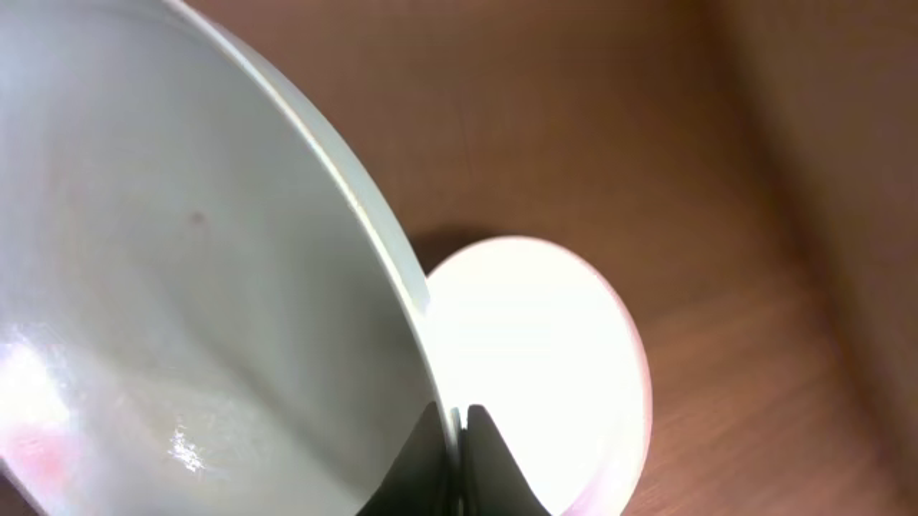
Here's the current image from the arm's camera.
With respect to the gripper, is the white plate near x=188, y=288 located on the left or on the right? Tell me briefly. The white plate near x=188, y=288? left.
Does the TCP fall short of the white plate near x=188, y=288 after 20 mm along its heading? yes
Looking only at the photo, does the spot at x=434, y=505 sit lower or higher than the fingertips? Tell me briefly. In the photo, the spot at x=434, y=505 appears lower than the fingertips.
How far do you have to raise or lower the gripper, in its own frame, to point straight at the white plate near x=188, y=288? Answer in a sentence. That's 14 mm up, gripper frame.
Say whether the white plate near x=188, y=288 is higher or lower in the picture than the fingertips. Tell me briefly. In the picture, the white plate near x=188, y=288 appears higher than the fingertips.
